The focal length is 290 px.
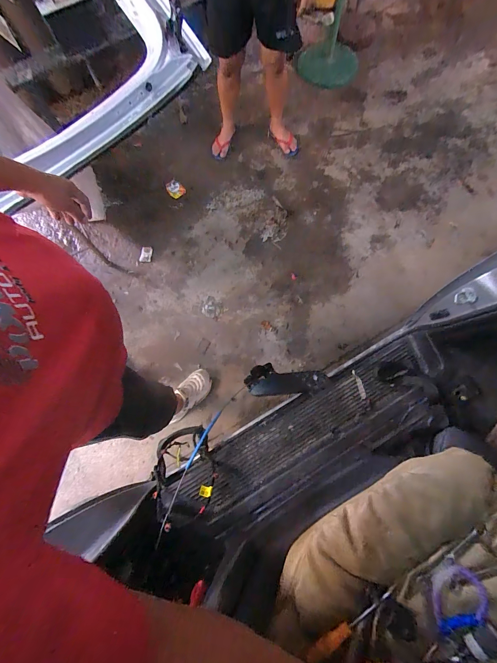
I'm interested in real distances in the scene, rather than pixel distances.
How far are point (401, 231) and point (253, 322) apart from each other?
3.228ft

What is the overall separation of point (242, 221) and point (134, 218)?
643 mm

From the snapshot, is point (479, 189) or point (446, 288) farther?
point (479, 189)

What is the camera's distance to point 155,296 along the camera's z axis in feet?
5.040

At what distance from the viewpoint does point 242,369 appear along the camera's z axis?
4.670ft

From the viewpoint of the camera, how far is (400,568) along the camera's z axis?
46.3cm

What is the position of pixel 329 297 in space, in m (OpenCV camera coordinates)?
(0.435, -0.182, 1.524)

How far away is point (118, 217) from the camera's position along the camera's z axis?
5.582 ft

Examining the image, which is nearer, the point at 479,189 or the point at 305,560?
the point at 305,560

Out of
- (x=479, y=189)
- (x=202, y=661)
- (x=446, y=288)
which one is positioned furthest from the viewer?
(x=479, y=189)

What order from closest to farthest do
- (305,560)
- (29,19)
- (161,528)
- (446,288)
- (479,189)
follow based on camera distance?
(305,560)
(161,528)
(446,288)
(29,19)
(479,189)

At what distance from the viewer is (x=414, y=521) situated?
46.9 centimetres

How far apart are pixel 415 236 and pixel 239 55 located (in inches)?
48.40

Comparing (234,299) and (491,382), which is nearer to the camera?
(491,382)

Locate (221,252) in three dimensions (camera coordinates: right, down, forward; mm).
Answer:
(-152, -439, 1588)

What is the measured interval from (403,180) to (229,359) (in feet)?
4.744

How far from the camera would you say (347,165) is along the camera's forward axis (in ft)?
5.503

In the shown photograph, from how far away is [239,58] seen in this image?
4.102 feet

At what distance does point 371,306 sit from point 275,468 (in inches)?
39.47

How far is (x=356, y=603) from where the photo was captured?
45.8cm

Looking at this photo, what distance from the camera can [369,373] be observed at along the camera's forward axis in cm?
98.2

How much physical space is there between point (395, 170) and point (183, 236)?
50.39 inches

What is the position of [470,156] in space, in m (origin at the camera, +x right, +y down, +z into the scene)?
(1.350, -1.069, 1.738)
